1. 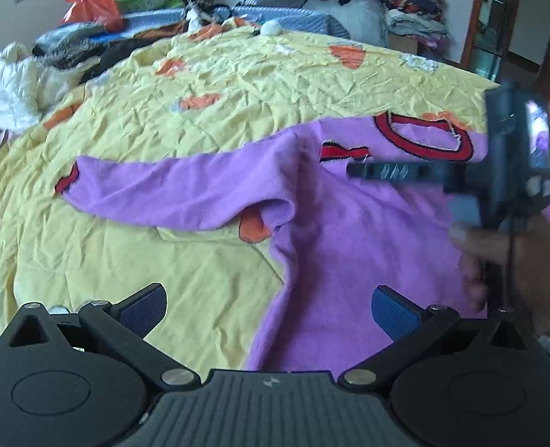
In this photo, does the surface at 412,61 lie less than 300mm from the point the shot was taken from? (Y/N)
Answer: N
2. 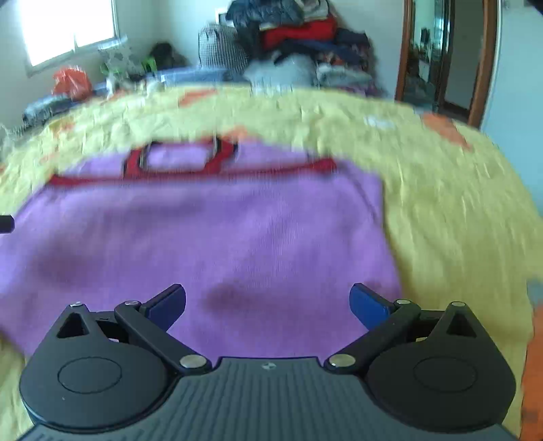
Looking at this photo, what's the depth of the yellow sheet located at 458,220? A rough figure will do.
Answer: approx. 208mm
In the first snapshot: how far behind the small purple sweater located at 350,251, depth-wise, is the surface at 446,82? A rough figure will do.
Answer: approx. 268mm
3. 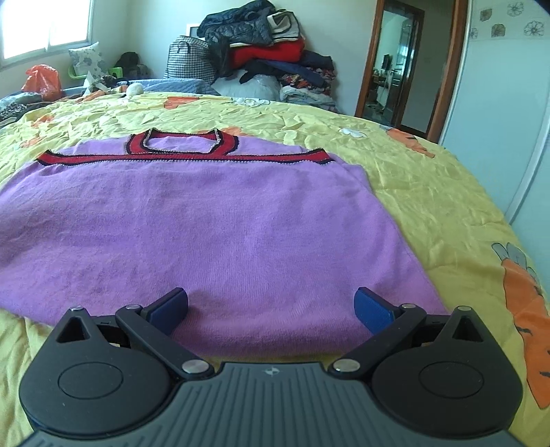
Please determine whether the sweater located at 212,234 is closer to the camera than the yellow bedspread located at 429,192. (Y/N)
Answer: Y
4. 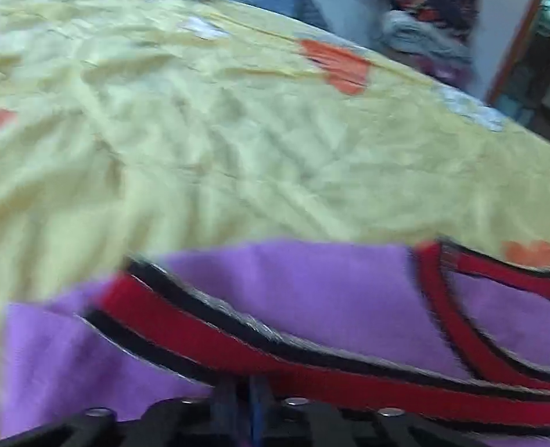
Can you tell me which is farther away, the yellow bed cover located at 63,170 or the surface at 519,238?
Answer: the surface at 519,238
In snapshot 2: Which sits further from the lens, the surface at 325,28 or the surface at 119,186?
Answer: the surface at 325,28
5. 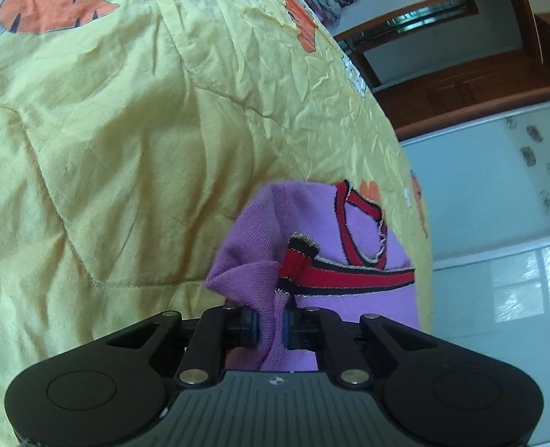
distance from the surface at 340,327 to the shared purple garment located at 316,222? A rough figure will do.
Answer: approx. 158mm
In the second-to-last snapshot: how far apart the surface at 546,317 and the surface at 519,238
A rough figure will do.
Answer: approx. 86mm
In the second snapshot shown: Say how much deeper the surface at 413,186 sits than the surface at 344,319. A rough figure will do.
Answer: approx. 102mm
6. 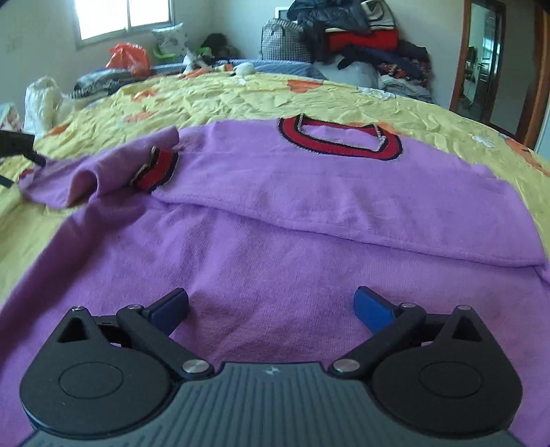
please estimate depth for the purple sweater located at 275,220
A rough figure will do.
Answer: approx. 188mm
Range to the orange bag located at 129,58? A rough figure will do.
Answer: approx. 1140mm
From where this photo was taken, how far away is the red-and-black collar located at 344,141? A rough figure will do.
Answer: approx. 303mm
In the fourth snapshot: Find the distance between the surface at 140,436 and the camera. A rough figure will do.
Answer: approx. 76mm
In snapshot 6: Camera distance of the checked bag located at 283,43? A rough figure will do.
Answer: approx. 1503mm
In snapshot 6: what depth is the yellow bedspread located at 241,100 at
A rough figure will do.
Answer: approx. 460mm
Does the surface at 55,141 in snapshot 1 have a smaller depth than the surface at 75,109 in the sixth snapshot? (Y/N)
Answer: Y
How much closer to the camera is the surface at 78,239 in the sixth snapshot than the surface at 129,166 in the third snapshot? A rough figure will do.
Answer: 90mm
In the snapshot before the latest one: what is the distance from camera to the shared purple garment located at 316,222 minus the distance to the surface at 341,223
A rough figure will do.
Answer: approx. -42mm
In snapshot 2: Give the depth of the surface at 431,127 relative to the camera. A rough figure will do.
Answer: approx. 399mm
